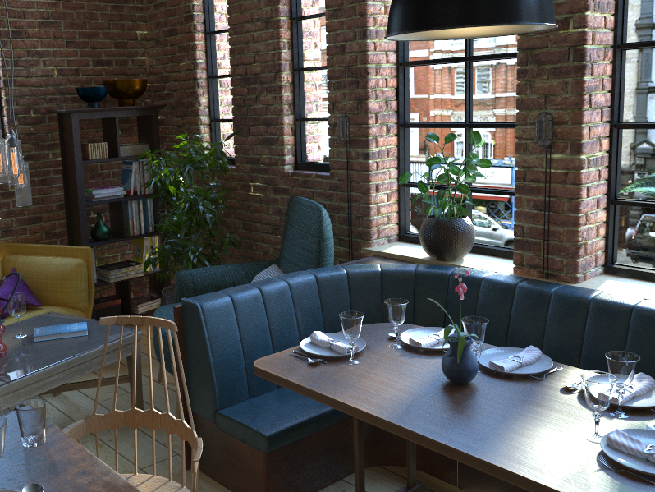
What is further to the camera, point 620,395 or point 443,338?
point 443,338

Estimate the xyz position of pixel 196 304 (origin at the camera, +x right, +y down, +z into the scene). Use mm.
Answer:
(-570, 254, 3124)

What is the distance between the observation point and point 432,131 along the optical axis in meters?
4.07

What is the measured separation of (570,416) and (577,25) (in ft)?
5.42

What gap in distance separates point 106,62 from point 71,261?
5.35 feet

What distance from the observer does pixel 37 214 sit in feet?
16.7

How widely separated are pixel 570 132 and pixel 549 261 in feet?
1.92

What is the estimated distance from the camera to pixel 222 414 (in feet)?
10.2

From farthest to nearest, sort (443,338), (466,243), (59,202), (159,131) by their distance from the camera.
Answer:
1. (159,131)
2. (59,202)
3. (466,243)
4. (443,338)

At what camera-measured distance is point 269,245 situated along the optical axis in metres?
4.82

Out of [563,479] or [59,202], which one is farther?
[59,202]

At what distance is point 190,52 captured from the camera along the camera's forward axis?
5116 millimetres

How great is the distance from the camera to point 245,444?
3.04 metres

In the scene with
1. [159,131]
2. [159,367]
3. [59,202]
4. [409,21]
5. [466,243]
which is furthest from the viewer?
[159,131]

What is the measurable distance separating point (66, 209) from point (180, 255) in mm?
1057

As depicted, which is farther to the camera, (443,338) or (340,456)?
(340,456)

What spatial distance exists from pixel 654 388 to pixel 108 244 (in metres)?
4.12

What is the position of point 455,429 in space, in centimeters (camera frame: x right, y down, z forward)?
(39, 56, 229)

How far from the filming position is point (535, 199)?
3.38 metres

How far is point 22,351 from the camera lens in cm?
348

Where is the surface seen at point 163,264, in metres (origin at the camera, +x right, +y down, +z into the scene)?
(-1.12, 0.12, 4.88)

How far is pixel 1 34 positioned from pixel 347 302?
10.2 ft

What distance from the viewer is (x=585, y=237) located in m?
3.30
